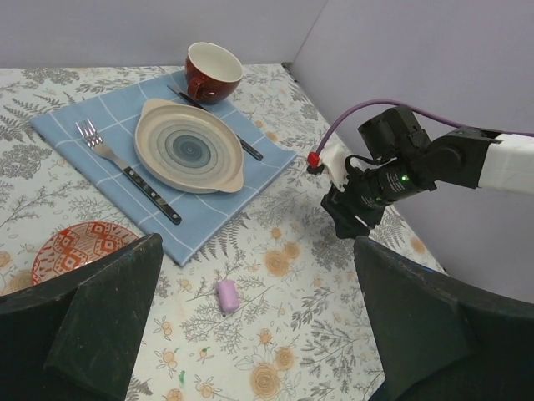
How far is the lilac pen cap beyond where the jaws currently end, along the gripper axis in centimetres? 10.2
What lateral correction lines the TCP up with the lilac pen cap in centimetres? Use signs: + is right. -4.2
